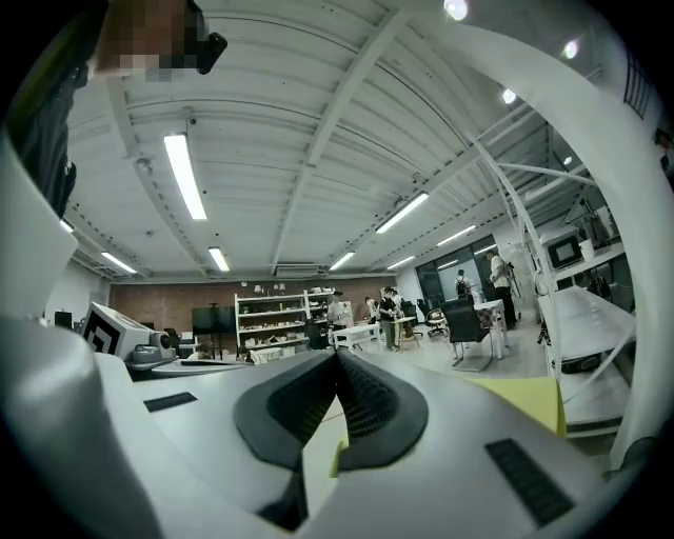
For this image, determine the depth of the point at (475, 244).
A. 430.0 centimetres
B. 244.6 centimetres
A
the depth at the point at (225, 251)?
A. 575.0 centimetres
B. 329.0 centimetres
B
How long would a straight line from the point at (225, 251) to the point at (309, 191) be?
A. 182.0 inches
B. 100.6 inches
B
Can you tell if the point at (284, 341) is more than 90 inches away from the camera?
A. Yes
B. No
A
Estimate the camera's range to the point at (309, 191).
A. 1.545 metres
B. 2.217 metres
B
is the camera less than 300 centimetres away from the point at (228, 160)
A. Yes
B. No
A
